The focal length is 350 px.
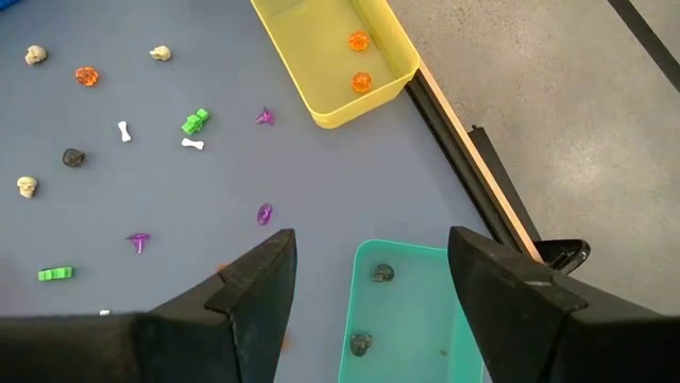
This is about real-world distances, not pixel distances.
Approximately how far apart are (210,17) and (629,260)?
1473mm

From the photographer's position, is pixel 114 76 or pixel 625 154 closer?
pixel 114 76

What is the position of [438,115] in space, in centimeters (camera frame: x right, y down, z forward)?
(11.6, -8.7, 40.0)

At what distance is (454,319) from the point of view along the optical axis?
37.2 cm

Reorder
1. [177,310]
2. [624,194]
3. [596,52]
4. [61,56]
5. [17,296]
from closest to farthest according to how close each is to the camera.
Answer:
[177,310], [17,296], [61,56], [624,194], [596,52]

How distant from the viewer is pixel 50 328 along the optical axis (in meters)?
0.036

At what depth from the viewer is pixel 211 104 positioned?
41.8 centimetres

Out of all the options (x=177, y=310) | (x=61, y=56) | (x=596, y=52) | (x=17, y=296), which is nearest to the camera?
(x=177, y=310)

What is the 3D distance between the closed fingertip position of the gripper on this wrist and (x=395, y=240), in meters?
0.286

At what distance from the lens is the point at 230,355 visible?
0.059 metres

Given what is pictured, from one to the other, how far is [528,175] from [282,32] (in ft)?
3.660

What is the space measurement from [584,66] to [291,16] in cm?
135.4

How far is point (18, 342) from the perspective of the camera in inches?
1.40

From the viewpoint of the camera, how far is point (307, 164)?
404 millimetres

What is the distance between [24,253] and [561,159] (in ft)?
4.799

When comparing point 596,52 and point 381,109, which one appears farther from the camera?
point 596,52

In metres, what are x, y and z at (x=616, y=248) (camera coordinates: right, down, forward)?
(0.975, 0.202, 1.198)

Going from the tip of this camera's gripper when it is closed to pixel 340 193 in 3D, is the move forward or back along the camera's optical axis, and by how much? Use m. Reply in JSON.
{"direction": "forward", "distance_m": 0.289}

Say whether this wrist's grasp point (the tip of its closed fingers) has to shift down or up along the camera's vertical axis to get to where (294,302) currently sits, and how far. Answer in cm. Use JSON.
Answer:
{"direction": "down", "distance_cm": 10.3}

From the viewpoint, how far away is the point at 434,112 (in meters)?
0.401

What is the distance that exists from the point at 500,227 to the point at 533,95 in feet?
3.744

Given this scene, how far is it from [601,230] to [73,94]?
150.4 centimetres

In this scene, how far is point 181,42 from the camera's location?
43.3cm

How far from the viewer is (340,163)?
404mm

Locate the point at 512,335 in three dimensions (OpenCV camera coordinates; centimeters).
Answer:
(3.8, 3.1, 7.4)

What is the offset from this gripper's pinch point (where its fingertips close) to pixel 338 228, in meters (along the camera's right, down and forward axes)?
(-0.010, 0.024, 0.281)

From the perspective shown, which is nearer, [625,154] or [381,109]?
[381,109]
